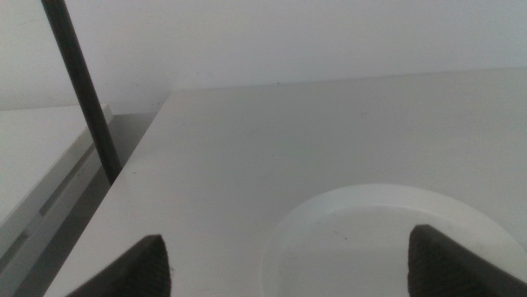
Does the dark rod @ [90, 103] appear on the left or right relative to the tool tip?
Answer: left
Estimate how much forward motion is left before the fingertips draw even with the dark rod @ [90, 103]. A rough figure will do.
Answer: about 0.29 m
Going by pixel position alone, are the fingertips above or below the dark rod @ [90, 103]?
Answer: below
